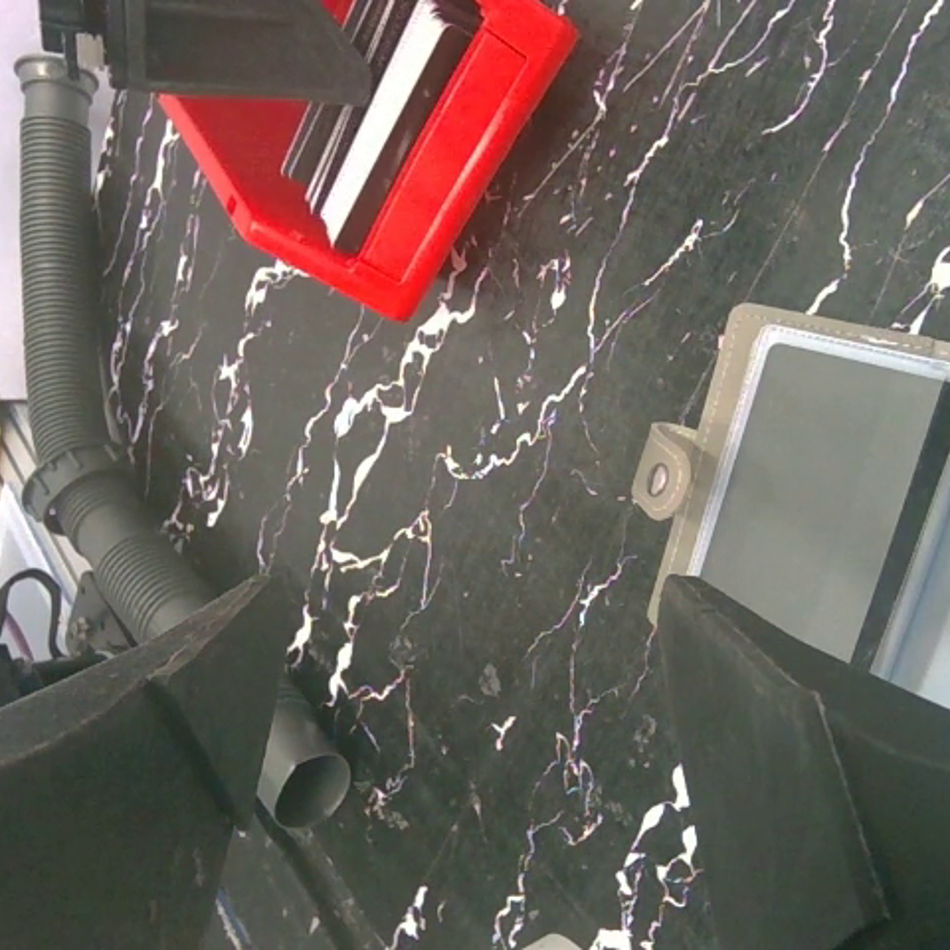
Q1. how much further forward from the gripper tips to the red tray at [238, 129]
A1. 252 mm

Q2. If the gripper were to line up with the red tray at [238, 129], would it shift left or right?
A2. Left

